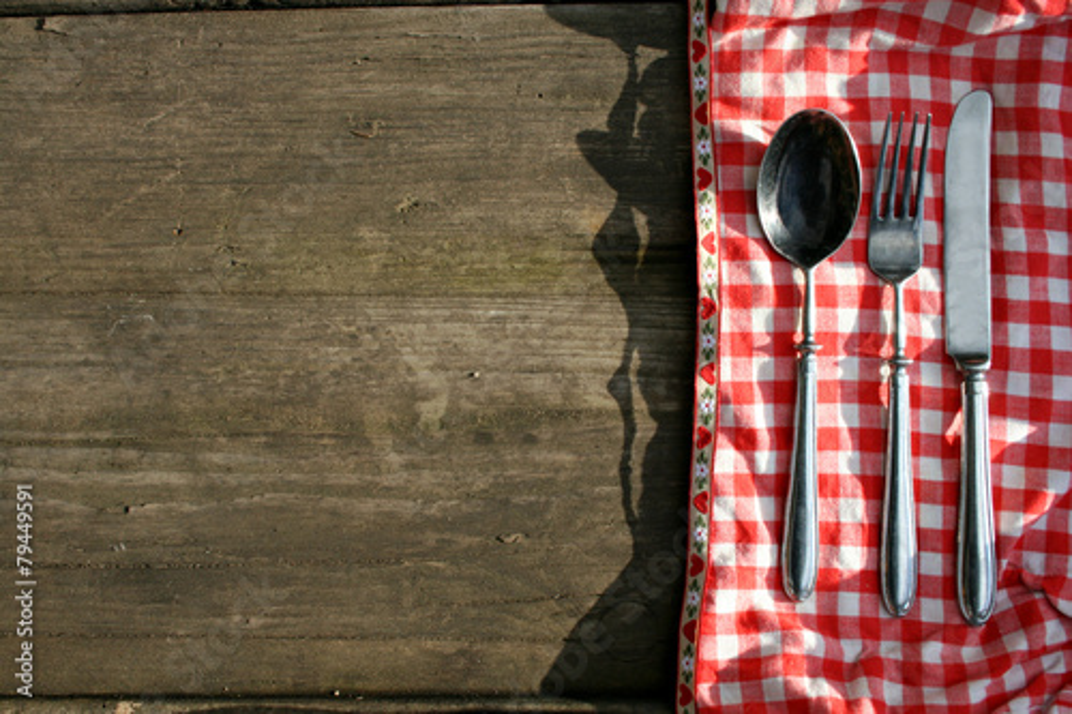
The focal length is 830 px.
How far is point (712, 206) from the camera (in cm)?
35.3
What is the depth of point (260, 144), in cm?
36.0
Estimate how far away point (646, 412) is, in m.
0.359
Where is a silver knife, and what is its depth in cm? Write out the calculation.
Location: (972, 339)
Edges: (968, 95), (976, 622)
Apparent size = sqrt((976 - 968)**2 + (622 - 95)**2) = 527 px
True size ~ 22.2 cm
Distance from the camera = focal length * true size / apparent size = 830 * 22.2 / 527 = 35.0 cm
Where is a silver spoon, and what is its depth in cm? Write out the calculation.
Location: (809, 239)
Edges: (800, 599), (813, 110)
Apparent size = sqrt((813 - 800)**2 + (599 - 110)**2) = 489 px
True size ~ 20.7 cm
Distance from the camera = focal length * true size / apparent size = 830 * 20.7 / 489 = 35.1 cm
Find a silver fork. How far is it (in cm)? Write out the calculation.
Location: (899, 269)
Edges: (899, 616), (903, 114)
Apparent size = sqrt((903 - 899)**2 + (616 - 114)**2) = 502 px
True size ~ 20.6 cm
Distance from the camera = focal length * true size / apparent size = 830 * 20.6 / 502 = 34.1 cm
